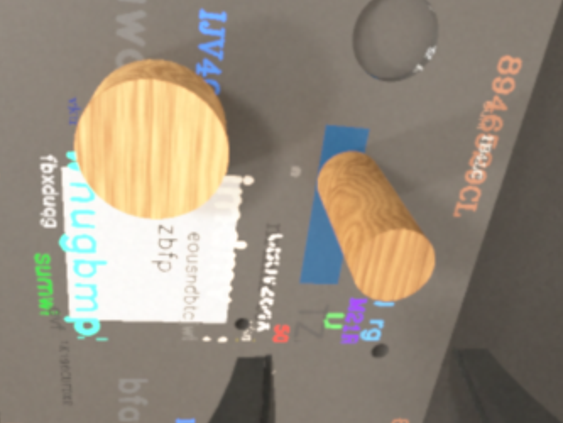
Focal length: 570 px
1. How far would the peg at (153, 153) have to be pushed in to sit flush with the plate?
19 millimeters
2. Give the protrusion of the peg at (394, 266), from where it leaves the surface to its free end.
46 millimeters
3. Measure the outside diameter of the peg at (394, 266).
19 millimeters
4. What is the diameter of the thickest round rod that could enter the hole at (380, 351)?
7 millimeters
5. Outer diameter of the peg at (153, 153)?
35 millimeters
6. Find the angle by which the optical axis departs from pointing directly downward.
28°
